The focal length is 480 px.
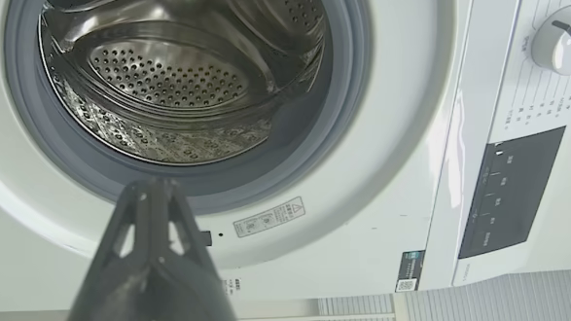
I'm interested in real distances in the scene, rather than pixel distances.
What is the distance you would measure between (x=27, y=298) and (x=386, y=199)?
45.2cm

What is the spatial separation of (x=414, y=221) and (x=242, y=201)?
0.186 m

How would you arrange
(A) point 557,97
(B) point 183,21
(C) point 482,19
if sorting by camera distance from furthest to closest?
(B) point 183,21 > (A) point 557,97 > (C) point 482,19

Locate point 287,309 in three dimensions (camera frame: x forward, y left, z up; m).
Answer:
(1.956, -0.002, -0.595)

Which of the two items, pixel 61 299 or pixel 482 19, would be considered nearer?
pixel 482 19

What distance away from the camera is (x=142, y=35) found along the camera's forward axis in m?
0.796

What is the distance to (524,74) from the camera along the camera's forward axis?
500mm

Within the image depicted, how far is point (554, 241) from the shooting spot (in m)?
0.666

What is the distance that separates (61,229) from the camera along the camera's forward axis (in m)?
0.521

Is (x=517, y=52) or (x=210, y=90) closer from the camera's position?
(x=517, y=52)

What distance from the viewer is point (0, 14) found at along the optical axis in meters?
0.390

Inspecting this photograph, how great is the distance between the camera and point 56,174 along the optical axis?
1.596 feet

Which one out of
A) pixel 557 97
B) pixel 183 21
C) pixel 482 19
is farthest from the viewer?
pixel 183 21

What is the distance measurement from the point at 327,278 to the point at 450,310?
5.373 ft

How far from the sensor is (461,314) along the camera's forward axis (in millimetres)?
2060

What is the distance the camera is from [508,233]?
61.5 centimetres

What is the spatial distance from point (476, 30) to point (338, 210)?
0.219m

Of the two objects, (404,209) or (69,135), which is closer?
(69,135)

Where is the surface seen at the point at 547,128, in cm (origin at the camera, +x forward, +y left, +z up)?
(55.0, -25.3, 3.1)

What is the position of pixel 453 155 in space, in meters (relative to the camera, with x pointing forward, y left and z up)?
(0.531, -0.161, 0.005)

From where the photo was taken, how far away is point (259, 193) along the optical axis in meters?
0.540

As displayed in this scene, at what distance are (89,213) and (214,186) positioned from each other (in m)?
0.149

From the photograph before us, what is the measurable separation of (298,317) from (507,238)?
1446 mm
